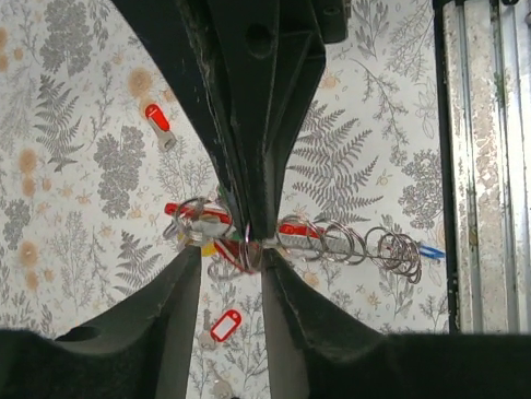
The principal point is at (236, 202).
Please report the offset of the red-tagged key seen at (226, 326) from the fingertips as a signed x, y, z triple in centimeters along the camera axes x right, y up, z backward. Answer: (-0.7, -13.5, -37.3)
